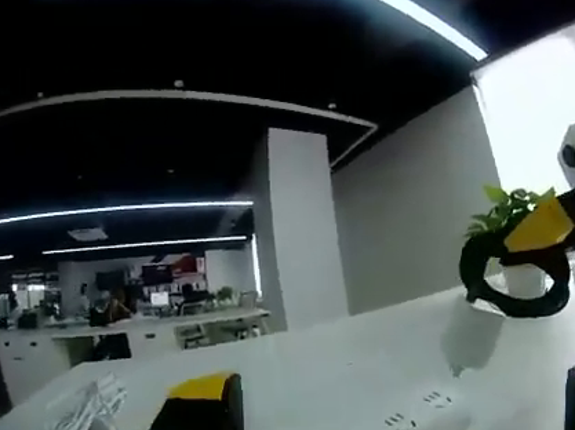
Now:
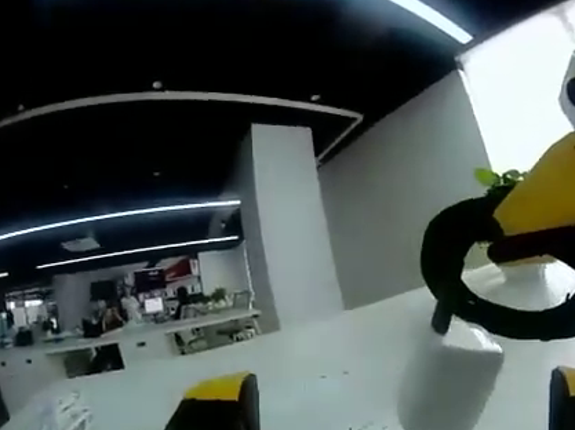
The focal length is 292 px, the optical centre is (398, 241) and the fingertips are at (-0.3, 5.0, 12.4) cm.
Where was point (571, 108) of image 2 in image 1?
[565, 165]
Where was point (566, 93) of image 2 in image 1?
[562, 154]
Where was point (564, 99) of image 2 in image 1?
[560, 158]
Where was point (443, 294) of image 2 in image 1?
[475, 290]
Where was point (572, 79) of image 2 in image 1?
[567, 145]
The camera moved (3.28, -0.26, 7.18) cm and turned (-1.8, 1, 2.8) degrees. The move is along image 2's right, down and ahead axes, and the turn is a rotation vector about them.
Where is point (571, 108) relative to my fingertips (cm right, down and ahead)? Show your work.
In image 1: (565, 165)
Lens distortion: too large to triangulate
Depth ≈ 15.4 cm
Right of the camera ≈ 11.5 cm
Down from the camera ≈ -8.8 cm
From the fingertips = (right, down, depth) − fingertips = (11.5, -8.8, 15.4) − (-0.3, 5.0, 12.4) = (11.8, -13.8, 3.0) cm
If I closed now, would that point be between the fingertips? no
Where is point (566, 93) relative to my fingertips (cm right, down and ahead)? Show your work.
In image 1: (562, 154)
Lens distortion: too large to triangulate
Depth ≈ 15.4 cm
Right of the camera ≈ 11.3 cm
Down from the camera ≈ -10.0 cm
From the fingertips = (right, down, depth) − fingertips = (11.3, -10.0, 15.4) − (-0.3, 5.0, 12.4) = (11.6, -15.0, 3.0) cm
If I closed now, would that point be between the fingertips? no
